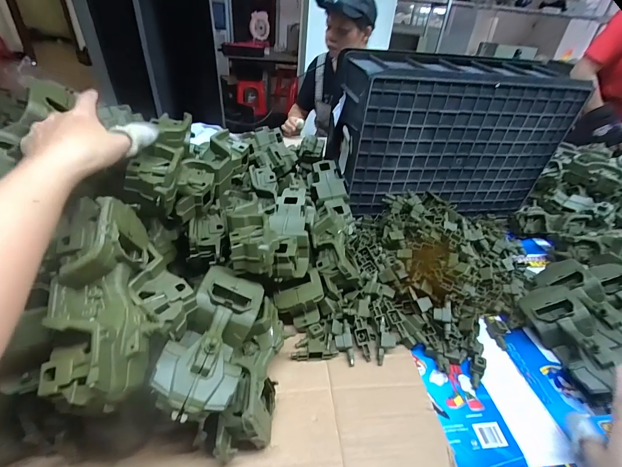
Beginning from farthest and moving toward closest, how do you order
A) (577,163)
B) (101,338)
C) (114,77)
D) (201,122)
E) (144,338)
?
(201,122), (577,163), (114,77), (144,338), (101,338)

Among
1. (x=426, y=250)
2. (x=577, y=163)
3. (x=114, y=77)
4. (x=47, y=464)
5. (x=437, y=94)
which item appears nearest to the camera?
(x=47, y=464)

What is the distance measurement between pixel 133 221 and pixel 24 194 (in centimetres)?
10.3

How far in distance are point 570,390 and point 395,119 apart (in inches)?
20.37

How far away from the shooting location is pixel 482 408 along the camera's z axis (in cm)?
42.0

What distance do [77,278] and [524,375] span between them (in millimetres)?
582

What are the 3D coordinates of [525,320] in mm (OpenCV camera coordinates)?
(363, 147, 533)

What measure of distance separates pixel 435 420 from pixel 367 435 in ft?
0.301

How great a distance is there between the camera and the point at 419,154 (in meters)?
0.665

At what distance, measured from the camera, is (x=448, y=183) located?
2.402 feet

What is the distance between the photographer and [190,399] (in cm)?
28.5

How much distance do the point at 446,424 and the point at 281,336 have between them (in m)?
0.240

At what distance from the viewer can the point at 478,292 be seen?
1.934 ft

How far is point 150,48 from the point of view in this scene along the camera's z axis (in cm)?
101.8

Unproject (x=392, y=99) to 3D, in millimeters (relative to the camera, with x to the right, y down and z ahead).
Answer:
(150, -248, 584)

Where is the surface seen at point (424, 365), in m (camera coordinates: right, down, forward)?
(0.170, 0.198, 0.469)

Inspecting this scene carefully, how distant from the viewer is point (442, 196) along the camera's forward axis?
74.9 centimetres

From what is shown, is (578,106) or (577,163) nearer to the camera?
(578,106)

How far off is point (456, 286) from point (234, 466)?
0.395 meters

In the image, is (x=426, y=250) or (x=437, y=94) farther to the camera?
(x=437, y=94)

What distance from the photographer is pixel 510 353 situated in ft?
1.628

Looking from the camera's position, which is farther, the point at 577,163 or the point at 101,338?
the point at 577,163

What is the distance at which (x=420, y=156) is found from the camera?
66.9 centimetres
